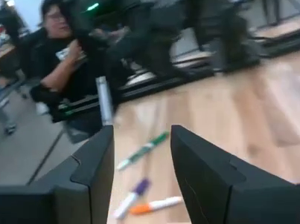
In the gripper's camera frame, the direction toward the loose markers seen at <142, 150> is down.
Looking through the camera, the loose markers seen at <142, 150> is about 20.4in away.
